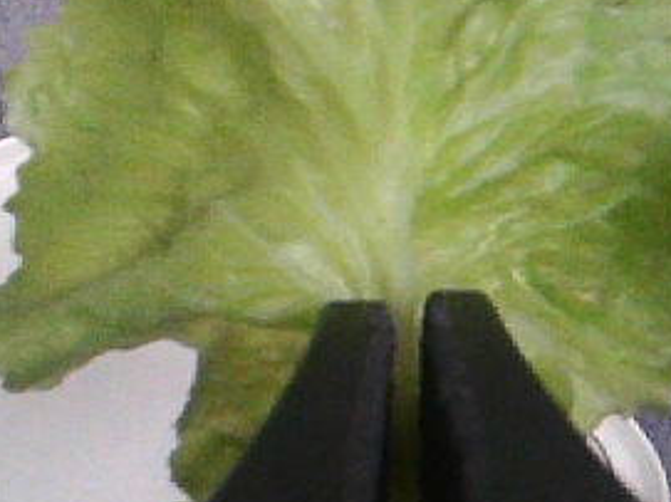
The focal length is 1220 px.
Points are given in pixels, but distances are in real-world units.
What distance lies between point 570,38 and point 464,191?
0.073 ft

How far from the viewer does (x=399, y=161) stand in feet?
0.422

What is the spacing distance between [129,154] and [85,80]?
0.43 inches

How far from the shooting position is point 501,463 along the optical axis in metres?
0.088

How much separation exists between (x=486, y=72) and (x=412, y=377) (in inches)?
1.38

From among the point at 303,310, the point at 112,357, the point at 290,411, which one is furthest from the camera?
the point at 112,357

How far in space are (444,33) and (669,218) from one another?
36mm

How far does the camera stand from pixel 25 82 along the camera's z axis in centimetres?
14.2

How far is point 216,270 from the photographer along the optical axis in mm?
128

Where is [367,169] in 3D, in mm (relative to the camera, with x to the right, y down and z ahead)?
(3, -8, 128)

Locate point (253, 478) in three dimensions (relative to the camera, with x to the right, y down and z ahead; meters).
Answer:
(-0.006, 0.015, 0.088)

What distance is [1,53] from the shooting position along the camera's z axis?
19.45 inches

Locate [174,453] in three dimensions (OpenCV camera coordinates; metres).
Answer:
(-0.016, 0.020, 0.130)

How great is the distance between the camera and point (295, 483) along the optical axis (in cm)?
8.7

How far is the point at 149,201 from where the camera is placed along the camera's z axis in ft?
0.449

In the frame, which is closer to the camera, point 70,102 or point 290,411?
point 290,411

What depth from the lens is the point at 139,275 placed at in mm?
130

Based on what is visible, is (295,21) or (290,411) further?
(295,21)

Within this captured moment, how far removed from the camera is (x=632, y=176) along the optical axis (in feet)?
0.459

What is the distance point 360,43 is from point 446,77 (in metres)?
0.010

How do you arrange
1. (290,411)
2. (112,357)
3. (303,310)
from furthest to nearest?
(112,357) → (303,310) → (290,411)
